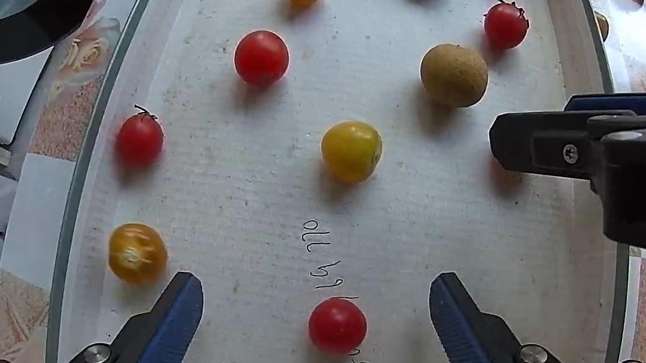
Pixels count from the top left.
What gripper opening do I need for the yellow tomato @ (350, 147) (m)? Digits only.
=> 0.021
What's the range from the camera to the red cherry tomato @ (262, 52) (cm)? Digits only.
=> 14.1
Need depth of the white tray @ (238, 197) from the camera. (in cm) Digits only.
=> 14.5
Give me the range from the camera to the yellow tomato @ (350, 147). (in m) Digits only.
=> 0.131
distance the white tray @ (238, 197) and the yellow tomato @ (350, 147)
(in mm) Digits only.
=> 48
